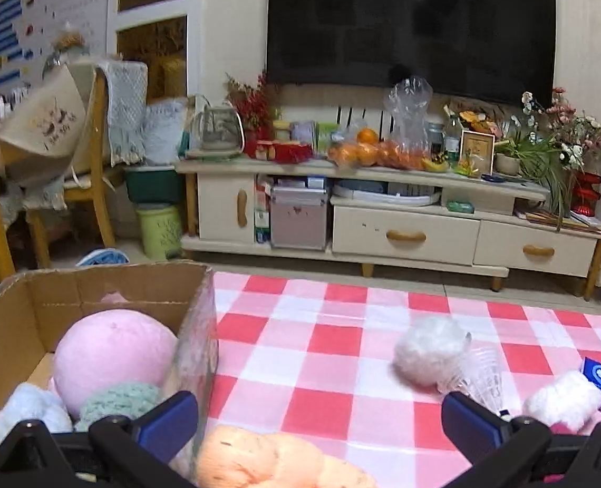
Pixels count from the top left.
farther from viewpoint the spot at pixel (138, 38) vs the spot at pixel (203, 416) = The spot at pixel (138, 38)
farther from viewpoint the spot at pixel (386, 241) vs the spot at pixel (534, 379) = The spot at pixel (386, 241)
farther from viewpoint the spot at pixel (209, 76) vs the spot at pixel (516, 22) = The spot at pixel (209, 76)
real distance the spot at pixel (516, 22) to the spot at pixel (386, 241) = 1.0 meters
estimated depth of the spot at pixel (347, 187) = 1.3 meters
